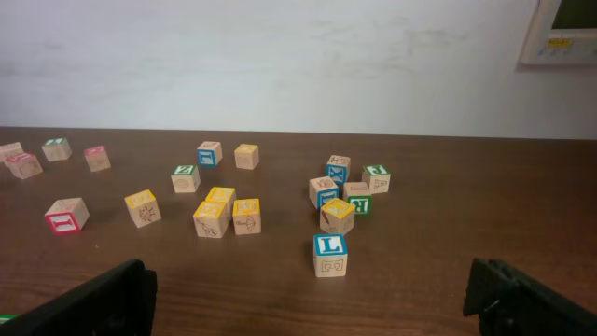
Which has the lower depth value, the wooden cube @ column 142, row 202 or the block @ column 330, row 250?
the block
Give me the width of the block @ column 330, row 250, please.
3.3 centimetres
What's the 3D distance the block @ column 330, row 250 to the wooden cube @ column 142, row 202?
24.3 centimetres
